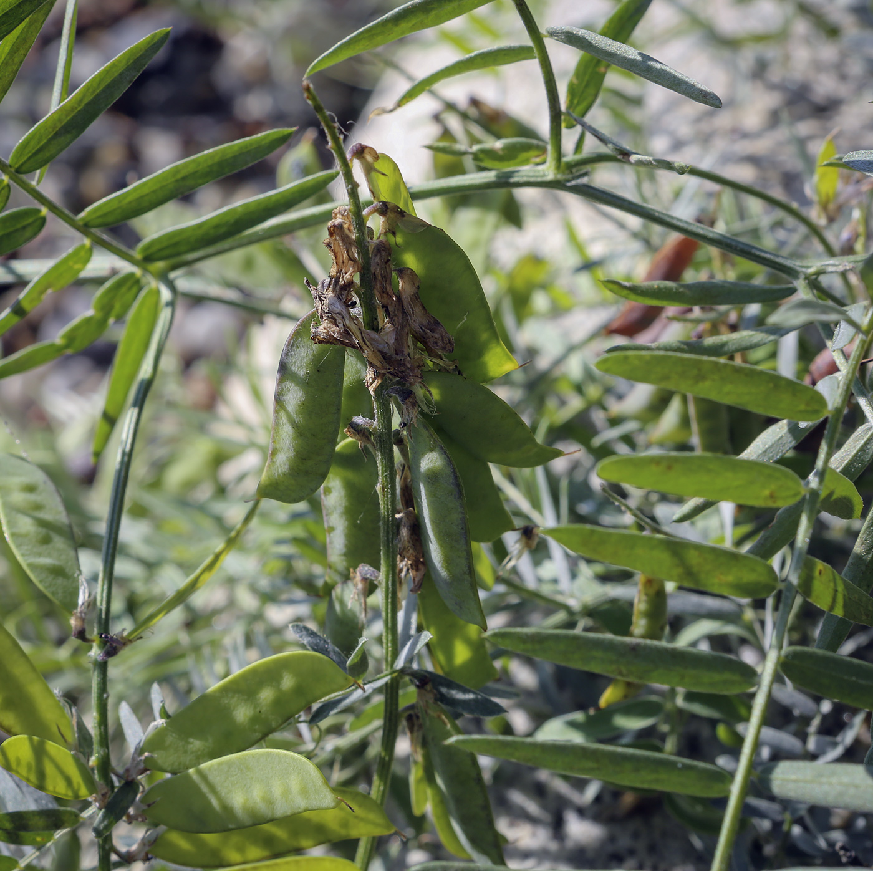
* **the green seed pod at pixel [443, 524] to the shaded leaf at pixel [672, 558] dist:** 2 cm
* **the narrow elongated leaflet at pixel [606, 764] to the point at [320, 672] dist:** 3 cm
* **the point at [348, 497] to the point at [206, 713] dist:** 3 cm
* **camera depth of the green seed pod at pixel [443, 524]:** 12 cm
